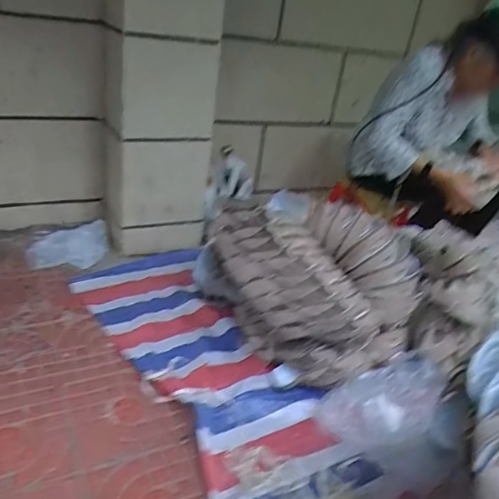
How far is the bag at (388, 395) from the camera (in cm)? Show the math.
Edge pixels: (327, 431), (442, 374)
Real size ≈ 29.4 cm
Size in pixels = √((442 - 327)² + (431 - 374)²) = 128 px
Focal length ≈ 470 px
Distance = focal length · real size / size in pixels = 470 · 29.4 / 128 = 108.0 cm
